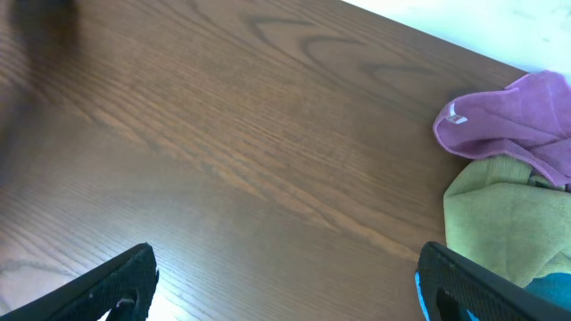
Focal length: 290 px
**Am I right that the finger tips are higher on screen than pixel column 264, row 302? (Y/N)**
Y

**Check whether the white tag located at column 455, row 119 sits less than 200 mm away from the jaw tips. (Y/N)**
N

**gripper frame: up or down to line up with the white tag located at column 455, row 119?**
down

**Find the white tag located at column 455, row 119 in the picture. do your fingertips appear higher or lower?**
lower

